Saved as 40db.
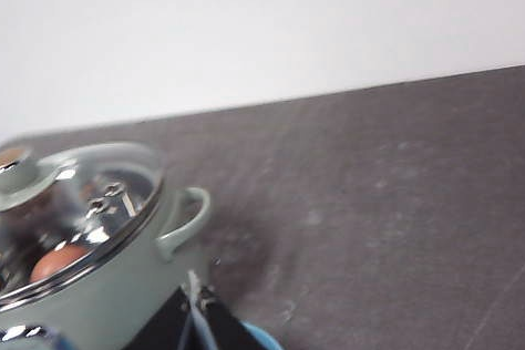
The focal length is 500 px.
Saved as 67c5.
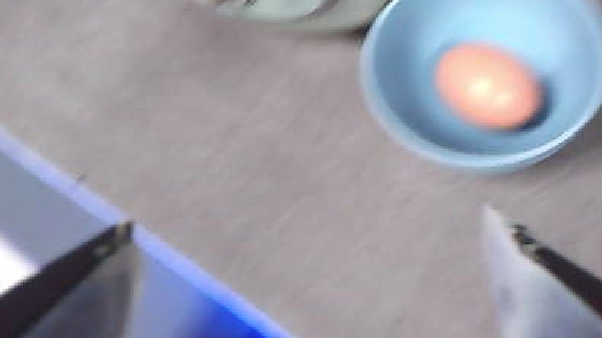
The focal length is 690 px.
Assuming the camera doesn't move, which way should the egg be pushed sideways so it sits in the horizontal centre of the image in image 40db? right
